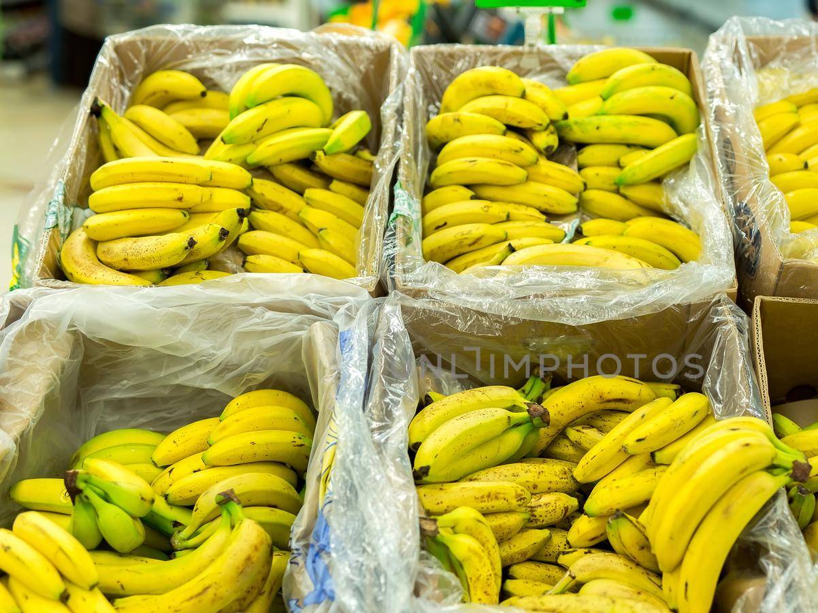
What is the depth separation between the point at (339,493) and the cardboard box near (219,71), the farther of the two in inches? 22.3
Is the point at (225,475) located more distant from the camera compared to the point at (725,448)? Yes
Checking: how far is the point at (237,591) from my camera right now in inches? 43.0
